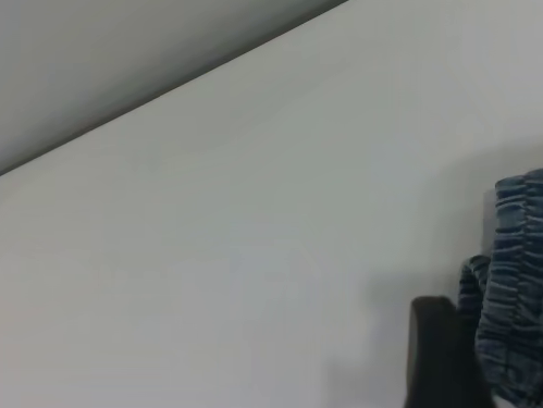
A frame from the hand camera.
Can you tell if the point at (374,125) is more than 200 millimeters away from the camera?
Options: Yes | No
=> Yes
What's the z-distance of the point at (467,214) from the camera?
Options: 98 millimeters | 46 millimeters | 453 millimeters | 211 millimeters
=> 453 millimeters
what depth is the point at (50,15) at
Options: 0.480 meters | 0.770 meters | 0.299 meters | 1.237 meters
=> 0.480 meters
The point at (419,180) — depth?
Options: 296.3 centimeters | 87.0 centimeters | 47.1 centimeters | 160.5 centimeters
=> 47.1 centimeters
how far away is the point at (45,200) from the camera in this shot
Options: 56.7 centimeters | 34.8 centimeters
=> 56.7 centimeters
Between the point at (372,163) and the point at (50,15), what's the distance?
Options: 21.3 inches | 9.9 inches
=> 9.9 inches
